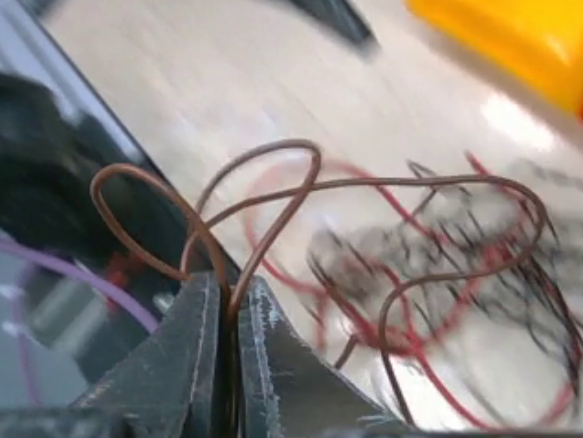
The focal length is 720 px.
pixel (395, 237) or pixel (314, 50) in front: pixel (395, 237)
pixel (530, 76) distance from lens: 36.0 centimetres
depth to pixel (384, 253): 40.7 centimetres
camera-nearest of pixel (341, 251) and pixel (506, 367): pixel (506, 367)
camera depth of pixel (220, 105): 49.3 centimetres
